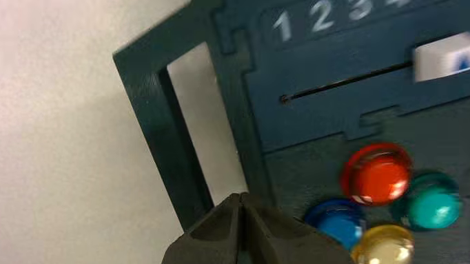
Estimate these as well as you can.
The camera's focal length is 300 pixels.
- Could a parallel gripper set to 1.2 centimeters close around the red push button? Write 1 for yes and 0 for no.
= 0
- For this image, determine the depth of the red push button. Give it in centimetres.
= 13.2
